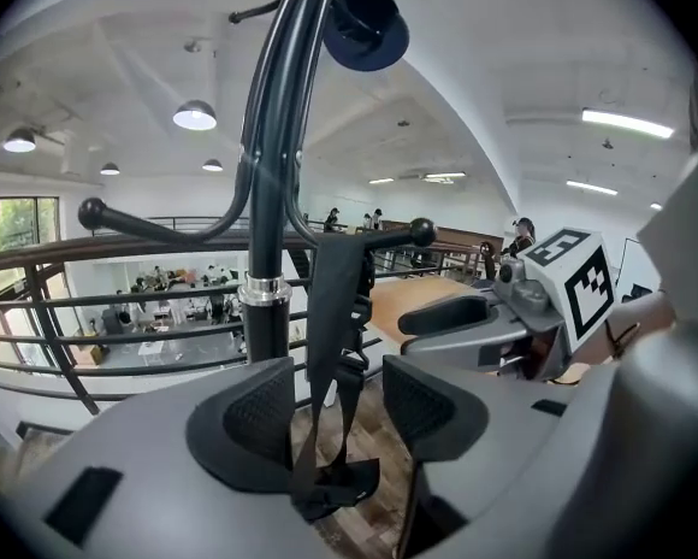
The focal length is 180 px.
Seen from the camera, the spot at pixel (407, 433) lies at a depth of 7 centimeters.
Along the camera's viewing axis, the spot at pixel (179, 223) is 390 centimeters out.
The depth of the spot at pixel (413, 145) is 335 centimeters.
Of the two, the spot at pixel (359, 431) and the spot at pixel (219, 204), the farther is the spot at pixel (219, 204).
Looking through the camera, the spot at pixel (290, 157) is about 13 centimeters away.
The spot at pixel (268, 129) appears at a camera distance of 12 centimeters.
